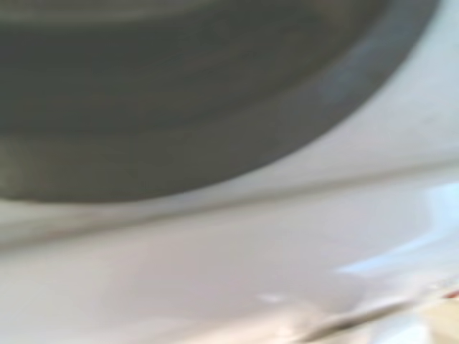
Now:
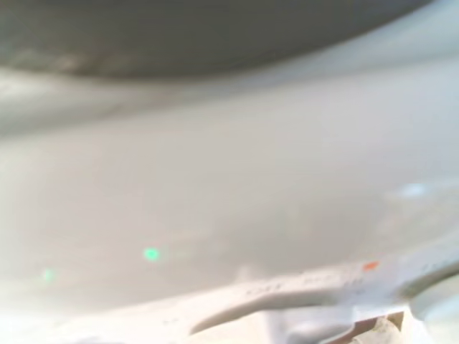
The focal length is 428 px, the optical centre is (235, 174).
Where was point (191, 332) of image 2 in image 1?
out of view
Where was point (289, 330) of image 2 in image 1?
out of view
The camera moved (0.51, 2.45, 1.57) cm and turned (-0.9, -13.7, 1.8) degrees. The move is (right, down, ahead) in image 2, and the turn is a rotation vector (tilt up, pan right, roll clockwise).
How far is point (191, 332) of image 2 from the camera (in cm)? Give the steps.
Match in image 1: out of view, so can't triangulate
Depth ≈ 11.8 cm
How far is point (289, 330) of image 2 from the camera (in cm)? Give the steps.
Match in image 1: out of view, so can't triangulate
Depth ≈ 11.0 cm
